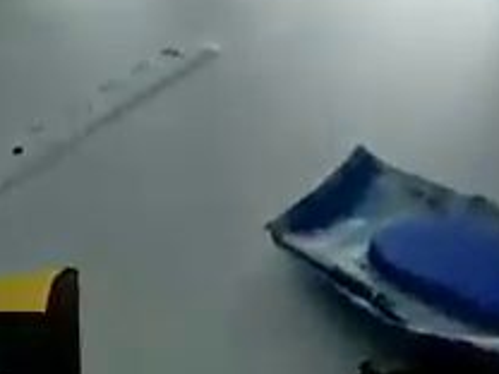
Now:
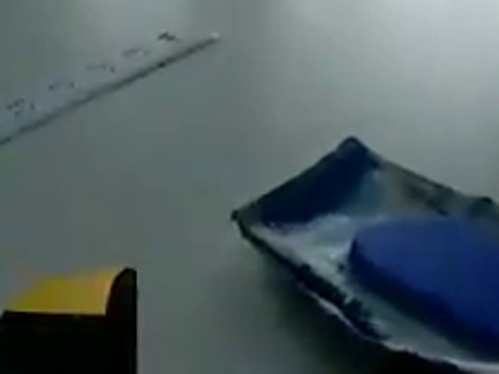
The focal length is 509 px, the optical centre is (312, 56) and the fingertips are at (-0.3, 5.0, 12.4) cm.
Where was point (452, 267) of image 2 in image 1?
[459, 259]
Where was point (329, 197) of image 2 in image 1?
[344, 204]
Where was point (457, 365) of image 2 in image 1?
[472, 342]
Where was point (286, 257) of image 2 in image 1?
[319, 261]
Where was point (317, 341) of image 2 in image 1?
[351, 330]
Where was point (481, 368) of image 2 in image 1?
[490, 342]
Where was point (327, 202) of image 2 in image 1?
[343, 208]
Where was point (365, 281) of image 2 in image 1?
[385, 276]
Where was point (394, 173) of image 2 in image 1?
[397, 178]
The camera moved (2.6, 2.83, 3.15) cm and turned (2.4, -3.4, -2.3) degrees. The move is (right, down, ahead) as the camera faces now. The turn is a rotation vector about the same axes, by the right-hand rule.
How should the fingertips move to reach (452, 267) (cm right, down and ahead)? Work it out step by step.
In image 1: (459, 259)
Lens distortion: large, but it mostly cancels out here
With the camera's turn undone = (459, 259) rotated by (-2.4, 3.4, 2.3) degrees = (486, 295)
Shift in x = 486 - 452 = 34 px
Pixels from centre = 486 - 312 = 174 px
Depth = (focal length · move right - pixels from centre · move ahead) / shift = (509 · 2.6 - 174 · 3.15) / 34 = (1323.4 - 548.1) / 34 = 775.3 / 34 = 22.8 cm
Right of the camera ≈ 6.9 cm
Down from the camera ≈ 10.3 cm
From the fingertips = (right, down, depth) - fingertips = (6.9, 10.3, 22.8) - (-0.3, 5.0, 12.4) = (7.2, 5.3, 10.4) cm
If I closed now, would that point be between the fingertips? no
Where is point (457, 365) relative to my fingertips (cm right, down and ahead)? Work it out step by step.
In image 1: (472, 342)
Lens distortion: too large to triangulate
Depth ≈ 16.6 cm
Right of the camera ≈ 5.7 cm
Down from the camera ≈ 12.1 cm
From the fingertips = (right, down, depth) - fingertips = (5.7, 12.1, 16.6) - (-0.3, 5.0, 12.4) = (6.0, 7.1, 4.2) cm
If I closed now, would that point be between the fingertips? no
